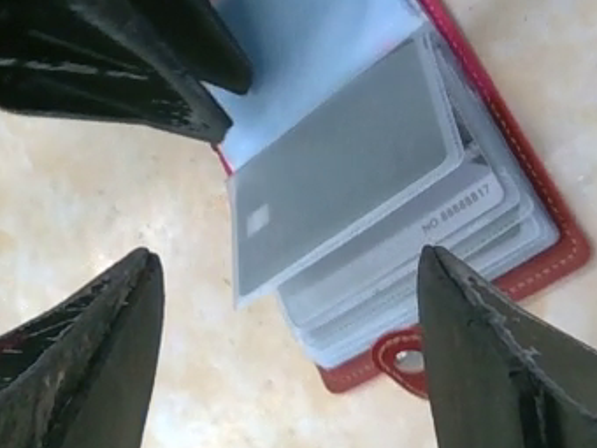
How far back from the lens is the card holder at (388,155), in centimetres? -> 22.0 centimetres.
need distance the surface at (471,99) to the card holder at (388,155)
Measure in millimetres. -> 32 millimetres.
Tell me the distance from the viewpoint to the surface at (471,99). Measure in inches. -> 8.9 inches.
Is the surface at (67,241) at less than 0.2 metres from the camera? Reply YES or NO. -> NO.
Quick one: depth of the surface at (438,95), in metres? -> 0.214 metres.
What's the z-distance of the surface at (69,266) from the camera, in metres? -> 0.357 metres.
